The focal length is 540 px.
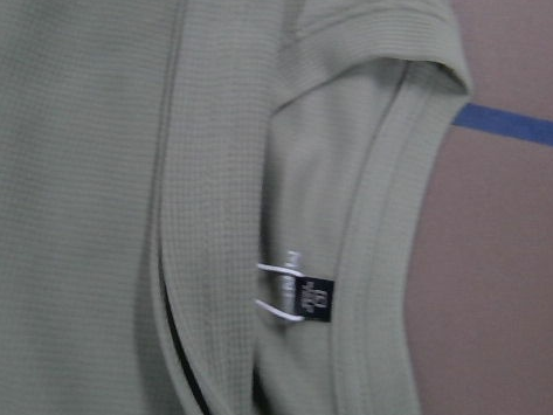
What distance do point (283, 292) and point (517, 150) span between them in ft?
0.356

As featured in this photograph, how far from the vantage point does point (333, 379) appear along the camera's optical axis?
18.6 cm

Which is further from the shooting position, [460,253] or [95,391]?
[460,253]

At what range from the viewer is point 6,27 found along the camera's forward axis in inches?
7.33

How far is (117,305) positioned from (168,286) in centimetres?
1.9

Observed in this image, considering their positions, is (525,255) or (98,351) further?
(525,255)

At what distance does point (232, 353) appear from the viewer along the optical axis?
17.5 centimetres

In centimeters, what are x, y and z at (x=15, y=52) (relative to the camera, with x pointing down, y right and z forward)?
(-5.4, -9.0, 18.5)

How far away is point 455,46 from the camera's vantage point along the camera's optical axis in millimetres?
212

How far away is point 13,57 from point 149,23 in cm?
4.9

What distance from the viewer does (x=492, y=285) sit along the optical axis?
8.10 inches

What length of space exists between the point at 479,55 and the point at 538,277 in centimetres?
8.9

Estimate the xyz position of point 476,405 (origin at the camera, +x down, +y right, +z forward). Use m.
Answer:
(0.071, 0.072, 0.196)

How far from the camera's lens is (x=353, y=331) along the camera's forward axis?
19.1cm

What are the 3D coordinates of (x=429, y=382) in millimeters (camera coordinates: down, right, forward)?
(63, 55, 194)

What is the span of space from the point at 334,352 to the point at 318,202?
5.3 cm

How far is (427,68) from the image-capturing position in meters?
0.213

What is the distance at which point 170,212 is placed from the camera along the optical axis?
0.592 ft

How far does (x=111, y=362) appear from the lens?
6.75 inches

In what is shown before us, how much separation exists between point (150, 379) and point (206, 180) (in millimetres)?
69
